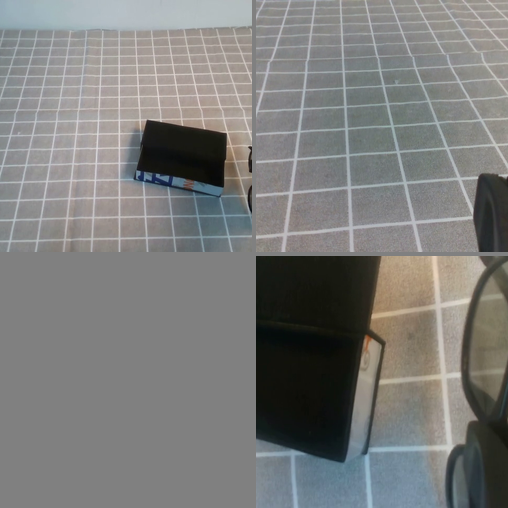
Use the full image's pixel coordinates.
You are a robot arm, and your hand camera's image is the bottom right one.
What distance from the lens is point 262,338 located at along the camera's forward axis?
167 mm

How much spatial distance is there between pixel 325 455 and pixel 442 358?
0.083 m

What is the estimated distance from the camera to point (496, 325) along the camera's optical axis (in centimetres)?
17.1

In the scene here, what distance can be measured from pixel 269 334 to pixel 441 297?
96mm

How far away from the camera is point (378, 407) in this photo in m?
0.188

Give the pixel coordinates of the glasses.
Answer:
(494, 360)

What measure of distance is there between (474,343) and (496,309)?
2.0 centimetres

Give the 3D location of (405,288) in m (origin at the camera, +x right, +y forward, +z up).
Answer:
(0.014, 0.188, 0.055)

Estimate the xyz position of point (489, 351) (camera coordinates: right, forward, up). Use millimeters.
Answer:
(57, 172, 16)

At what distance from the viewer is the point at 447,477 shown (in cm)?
17.5

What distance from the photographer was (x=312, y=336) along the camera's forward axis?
0.160 meters

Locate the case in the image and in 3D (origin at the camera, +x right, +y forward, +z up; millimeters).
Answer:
(287, 360), at (-49, 163, 11)

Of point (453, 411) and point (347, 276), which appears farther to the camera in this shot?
point (453, 411)

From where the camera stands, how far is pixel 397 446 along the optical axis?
184 mm

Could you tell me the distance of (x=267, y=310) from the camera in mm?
167

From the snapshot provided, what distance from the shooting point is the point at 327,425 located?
0.511 ft

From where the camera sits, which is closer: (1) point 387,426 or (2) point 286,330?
(2) point 286,330

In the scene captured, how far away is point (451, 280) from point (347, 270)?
0.061m
